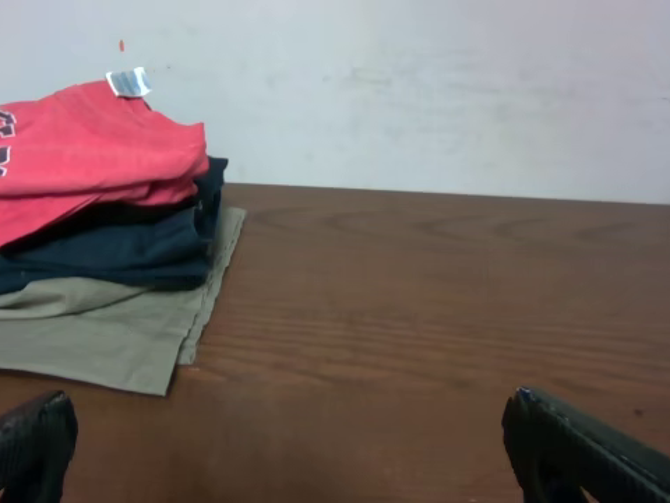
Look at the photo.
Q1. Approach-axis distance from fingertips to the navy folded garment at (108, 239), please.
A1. 9.3 inches

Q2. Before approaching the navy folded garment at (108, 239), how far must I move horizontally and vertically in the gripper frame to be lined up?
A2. left by 5.4 inches / down by 2.6 inches

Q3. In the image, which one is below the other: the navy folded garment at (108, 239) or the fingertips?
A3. the fingertips

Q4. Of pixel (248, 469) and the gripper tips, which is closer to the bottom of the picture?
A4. pixel (248, 469)

